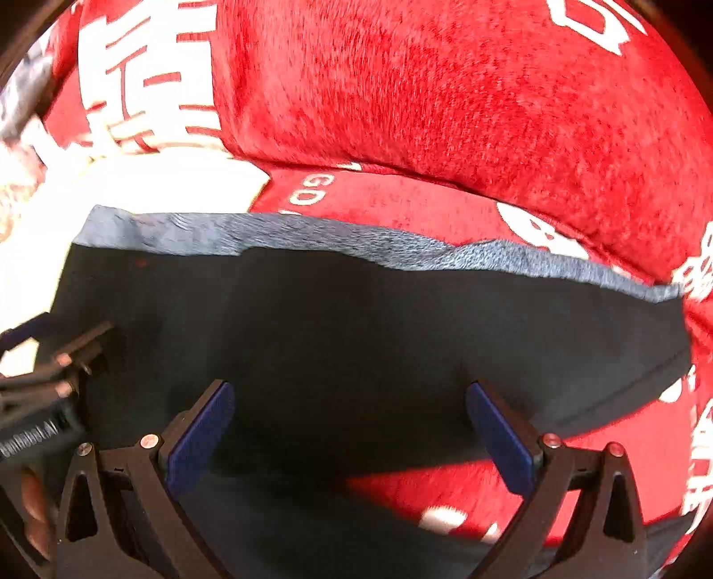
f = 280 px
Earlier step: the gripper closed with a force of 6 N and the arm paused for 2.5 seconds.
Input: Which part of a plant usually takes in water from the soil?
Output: The roots
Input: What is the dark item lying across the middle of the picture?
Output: A piece of black fabric with a grey edge
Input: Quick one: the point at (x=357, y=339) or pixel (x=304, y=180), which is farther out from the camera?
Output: pixel (x=304, y=180)
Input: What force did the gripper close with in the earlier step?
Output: The gripper closed with a force of 6 N.
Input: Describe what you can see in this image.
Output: A two-fingered gripper is positioned over a black cloth with a grey edge, which lies on a plush red fabric with white designs.
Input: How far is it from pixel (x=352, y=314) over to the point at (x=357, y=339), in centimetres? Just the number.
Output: 1.5
